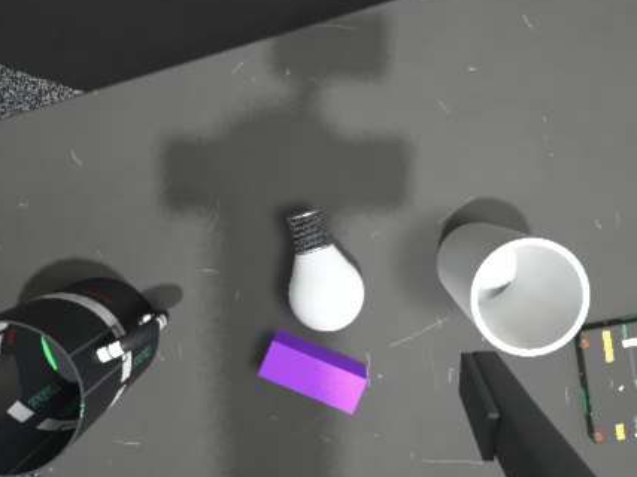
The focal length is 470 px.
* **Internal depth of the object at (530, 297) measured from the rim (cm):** 9.4
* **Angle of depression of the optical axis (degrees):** 82
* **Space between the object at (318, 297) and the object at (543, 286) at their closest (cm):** 5.5
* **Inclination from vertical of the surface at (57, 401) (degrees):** 0
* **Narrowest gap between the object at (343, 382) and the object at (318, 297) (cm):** 2.0
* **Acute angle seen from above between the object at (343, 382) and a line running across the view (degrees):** 23
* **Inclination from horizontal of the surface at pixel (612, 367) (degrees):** 0
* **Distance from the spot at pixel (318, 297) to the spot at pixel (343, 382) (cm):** 7.3
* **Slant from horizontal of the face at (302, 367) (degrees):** 0
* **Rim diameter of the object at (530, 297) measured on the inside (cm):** 5.7
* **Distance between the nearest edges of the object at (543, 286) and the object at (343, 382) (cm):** 8.2
